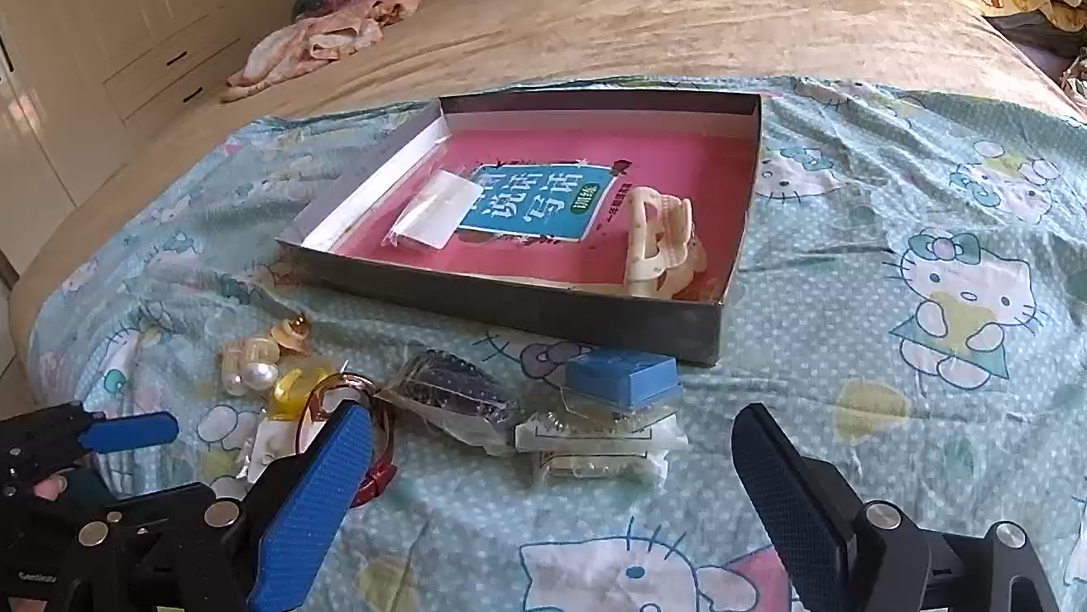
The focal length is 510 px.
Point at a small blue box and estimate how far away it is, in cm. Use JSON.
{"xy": [627, 379], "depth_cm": 19.1}
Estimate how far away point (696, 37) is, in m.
0.579
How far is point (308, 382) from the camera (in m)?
0.268
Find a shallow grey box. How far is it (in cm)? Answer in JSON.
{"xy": [668, 326], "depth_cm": 22.0}
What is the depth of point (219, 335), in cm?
32.2
